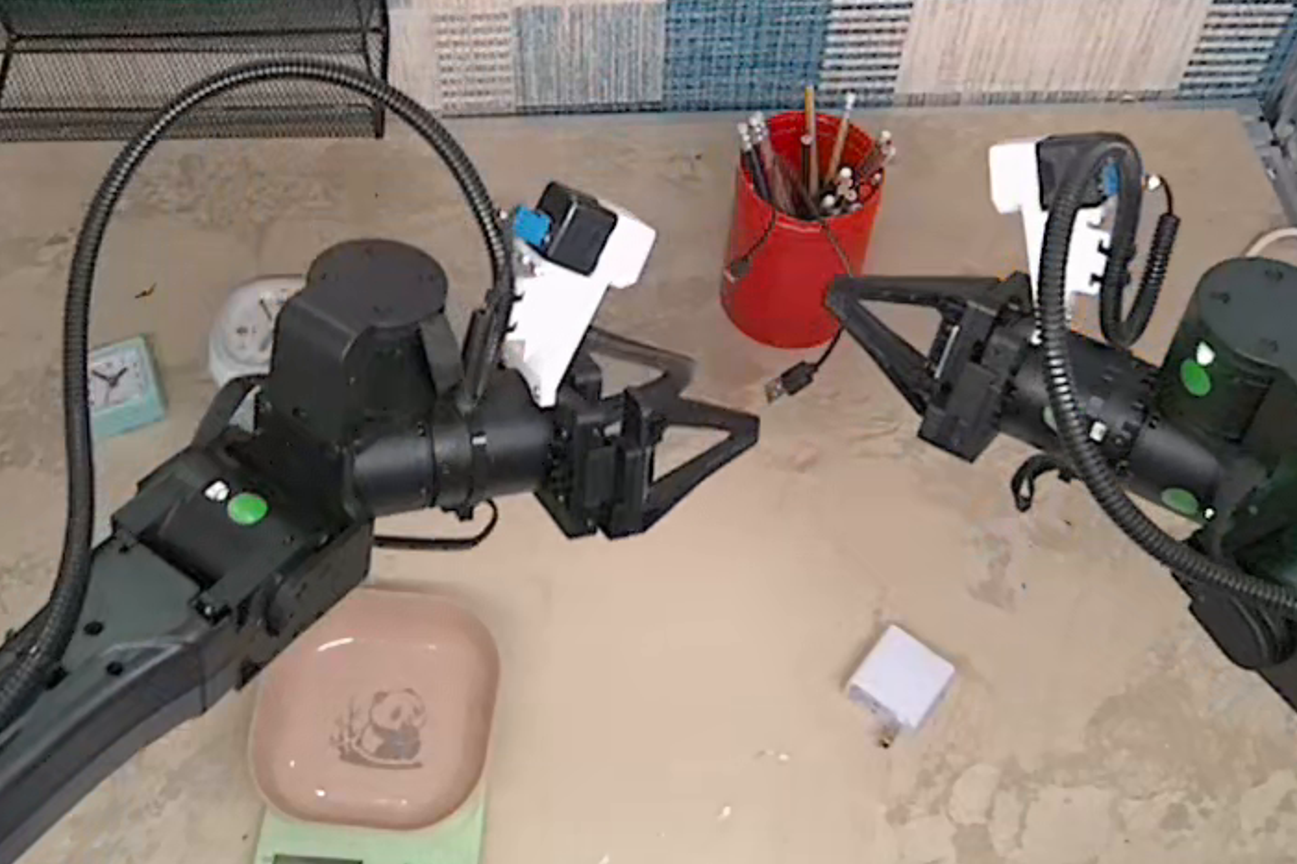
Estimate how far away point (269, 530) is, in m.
0.546
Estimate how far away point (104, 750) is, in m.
0.492
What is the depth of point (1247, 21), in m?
1.204
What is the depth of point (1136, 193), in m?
0.603
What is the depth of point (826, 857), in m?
0.850
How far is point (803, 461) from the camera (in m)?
1.019
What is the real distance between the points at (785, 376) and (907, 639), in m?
0.287
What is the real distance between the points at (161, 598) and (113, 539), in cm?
3.5
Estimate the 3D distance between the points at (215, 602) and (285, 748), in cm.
37.6
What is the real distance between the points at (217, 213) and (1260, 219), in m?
0.868
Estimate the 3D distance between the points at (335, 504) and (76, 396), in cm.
11.4
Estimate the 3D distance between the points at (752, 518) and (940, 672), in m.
0.166
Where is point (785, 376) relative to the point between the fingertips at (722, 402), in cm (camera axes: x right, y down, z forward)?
3.5, -1.1, 2.5
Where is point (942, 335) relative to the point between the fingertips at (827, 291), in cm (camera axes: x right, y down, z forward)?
4.6, 2.0, -3.9
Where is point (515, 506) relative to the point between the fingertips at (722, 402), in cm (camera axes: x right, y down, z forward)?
-10.0, 4.4, -4.0
